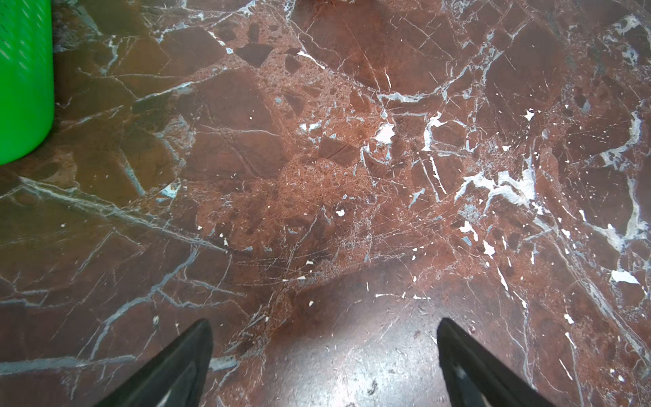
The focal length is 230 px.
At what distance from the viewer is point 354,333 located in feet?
0.524

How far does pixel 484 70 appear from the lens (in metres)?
0.233

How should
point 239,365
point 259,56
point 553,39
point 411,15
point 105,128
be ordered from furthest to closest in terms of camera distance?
point 553,39 → point 411,15 → point 259,56 → point 105,128 → point 239,365

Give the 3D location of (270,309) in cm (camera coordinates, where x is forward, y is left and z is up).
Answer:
(15.5, 3.7, -6.8)

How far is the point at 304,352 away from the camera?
0.500 feet

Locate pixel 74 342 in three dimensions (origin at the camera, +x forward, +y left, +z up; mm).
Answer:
(136, 149, -78)

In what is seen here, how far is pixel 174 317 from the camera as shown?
0.146m

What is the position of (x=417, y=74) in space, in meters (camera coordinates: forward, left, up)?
(0.219, -0.089, 0.114)

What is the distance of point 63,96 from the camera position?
0.166 metres

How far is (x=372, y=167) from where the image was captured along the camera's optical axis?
19.0cm

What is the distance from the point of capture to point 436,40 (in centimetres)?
23.3

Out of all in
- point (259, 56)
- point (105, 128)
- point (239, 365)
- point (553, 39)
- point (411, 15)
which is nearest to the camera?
point (239, 365)

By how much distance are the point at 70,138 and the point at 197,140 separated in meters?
0.083

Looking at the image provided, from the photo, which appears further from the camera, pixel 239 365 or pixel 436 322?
pixel 436 322

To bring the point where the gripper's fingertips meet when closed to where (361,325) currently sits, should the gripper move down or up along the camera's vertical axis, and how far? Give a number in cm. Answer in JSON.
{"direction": "down", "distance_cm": 3.0}

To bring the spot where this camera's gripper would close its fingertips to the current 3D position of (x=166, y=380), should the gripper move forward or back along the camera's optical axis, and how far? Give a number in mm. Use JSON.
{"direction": "back", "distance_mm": 24}

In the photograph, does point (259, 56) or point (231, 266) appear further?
point (259, 56)

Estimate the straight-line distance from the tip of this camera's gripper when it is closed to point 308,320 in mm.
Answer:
69

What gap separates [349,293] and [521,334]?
0.457ft

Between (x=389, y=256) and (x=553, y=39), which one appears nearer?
(x=389, y=256)

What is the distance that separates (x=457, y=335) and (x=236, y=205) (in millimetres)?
147

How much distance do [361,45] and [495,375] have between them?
9.45 inches

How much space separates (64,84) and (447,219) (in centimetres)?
30.8

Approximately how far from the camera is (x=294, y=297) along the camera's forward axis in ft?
0.522

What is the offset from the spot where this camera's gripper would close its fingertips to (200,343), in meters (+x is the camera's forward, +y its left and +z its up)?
(-0.006, 0.047, 0.000)

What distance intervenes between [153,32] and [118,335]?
0.699 feet

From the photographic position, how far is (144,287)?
0.484 ft
